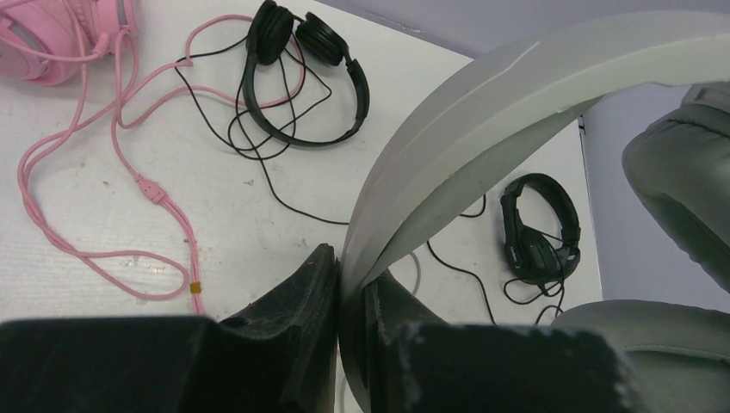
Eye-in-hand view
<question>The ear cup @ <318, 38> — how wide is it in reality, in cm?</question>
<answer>About 3.8cm, judging by the image.</answer>
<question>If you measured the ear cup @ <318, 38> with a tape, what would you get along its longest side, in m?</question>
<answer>It's 0.064m long.</answer>
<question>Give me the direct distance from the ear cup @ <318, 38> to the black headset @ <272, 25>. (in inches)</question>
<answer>Best guess: 2.5in.</answer>
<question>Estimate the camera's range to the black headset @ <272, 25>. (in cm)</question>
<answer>The camera is 41.3cm from the black headset @ <272, 25>.</answer>
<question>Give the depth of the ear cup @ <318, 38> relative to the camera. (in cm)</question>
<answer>I'd estimate 45.5cm.</answer>
